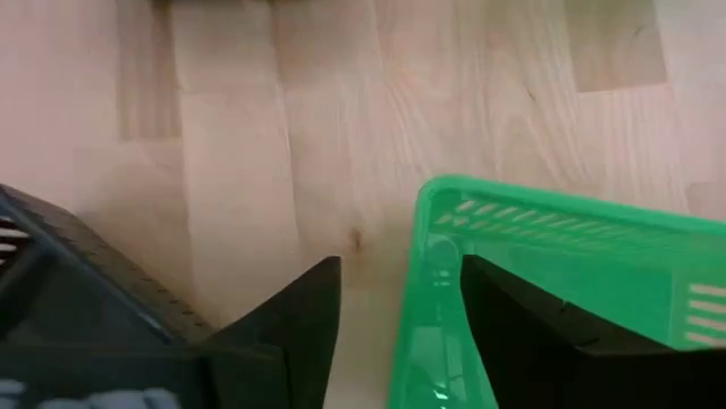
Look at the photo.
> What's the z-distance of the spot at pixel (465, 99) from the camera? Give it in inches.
~6.7 in
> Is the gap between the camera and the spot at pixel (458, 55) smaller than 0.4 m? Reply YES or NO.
YES
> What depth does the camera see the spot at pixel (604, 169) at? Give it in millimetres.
~170 mm
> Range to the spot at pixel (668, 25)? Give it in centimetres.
~17.7 cm
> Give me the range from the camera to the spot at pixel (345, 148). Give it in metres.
~0.164 m
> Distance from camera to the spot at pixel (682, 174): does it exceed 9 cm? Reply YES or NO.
YES
